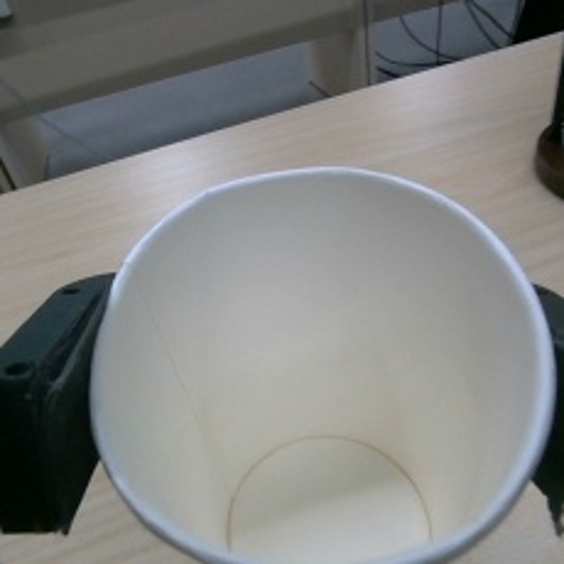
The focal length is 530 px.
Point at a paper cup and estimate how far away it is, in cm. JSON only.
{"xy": [324, 369], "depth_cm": 12.2}
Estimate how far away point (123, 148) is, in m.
1.860
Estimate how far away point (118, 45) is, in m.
1.428
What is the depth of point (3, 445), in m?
0.068
